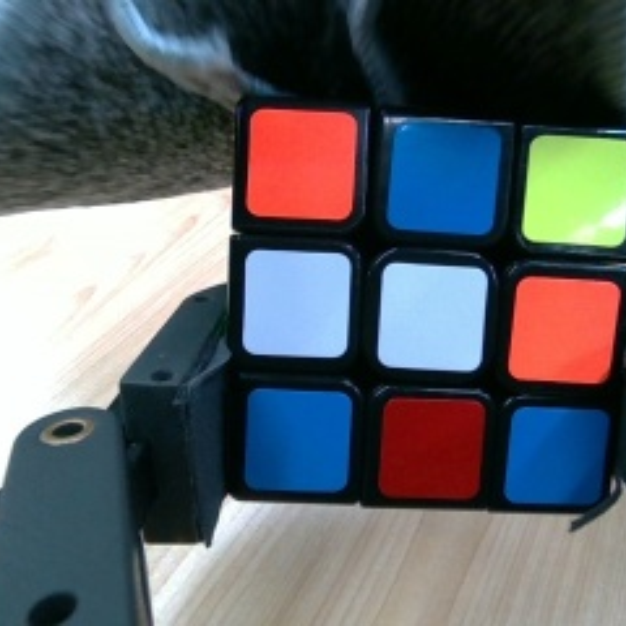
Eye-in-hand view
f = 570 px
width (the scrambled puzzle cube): 59 mm
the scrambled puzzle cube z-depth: 84 mm
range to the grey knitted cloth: 99 mm
